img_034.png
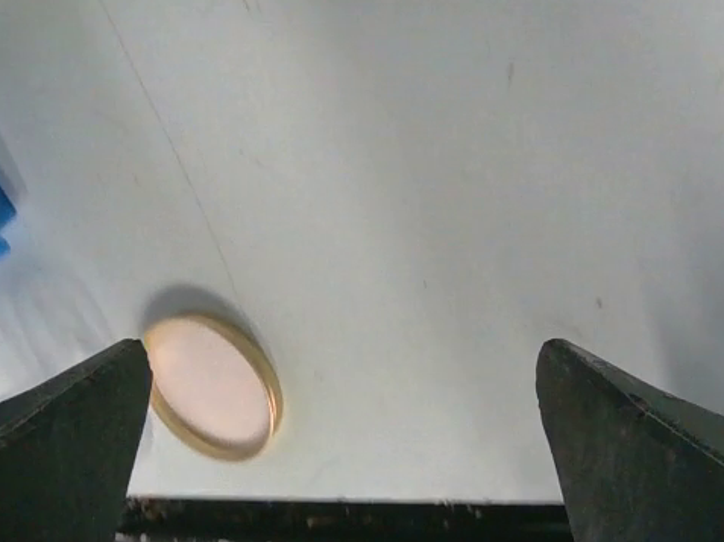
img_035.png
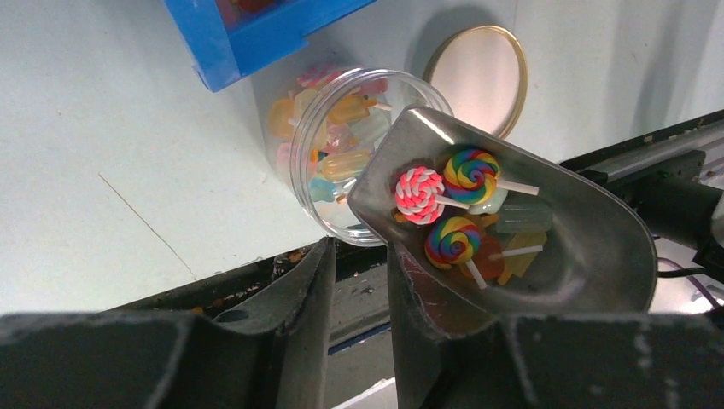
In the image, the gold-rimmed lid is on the right.
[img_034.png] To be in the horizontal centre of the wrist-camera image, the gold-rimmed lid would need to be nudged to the right.
